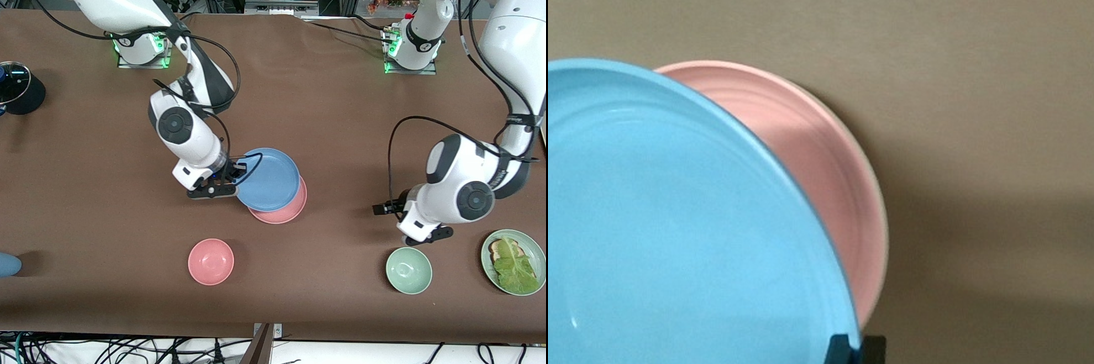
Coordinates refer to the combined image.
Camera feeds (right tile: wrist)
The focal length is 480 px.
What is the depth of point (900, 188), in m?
0.29
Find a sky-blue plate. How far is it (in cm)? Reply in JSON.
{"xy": [643, 266], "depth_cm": 17.2}
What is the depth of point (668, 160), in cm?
16.2
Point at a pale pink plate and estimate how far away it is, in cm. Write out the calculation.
Position in the image: (839, 180)
Edges: (721, 61), (886, 268)
Apparent size = sqrt((886 - 721)^2 + (268 - 61)^2) = 265 px
Real size ≈ 14.5 cm
Depth = focal length * real size / apparent size = 480 * 14.5 / 265 = 26.3 cm
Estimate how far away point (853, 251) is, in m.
0.28
